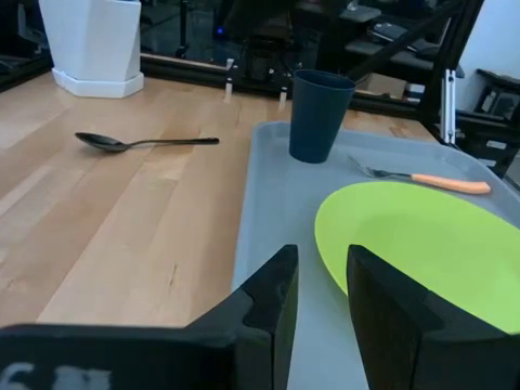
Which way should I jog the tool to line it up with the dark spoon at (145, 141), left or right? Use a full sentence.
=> To grasp the dark spoon at (145, 141), the jaws have to slide left.
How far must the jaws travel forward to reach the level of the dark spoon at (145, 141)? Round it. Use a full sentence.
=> In the gripper's forward direction, the gap from the tips to the dark spoon at (145, 141) measures 35 cm.
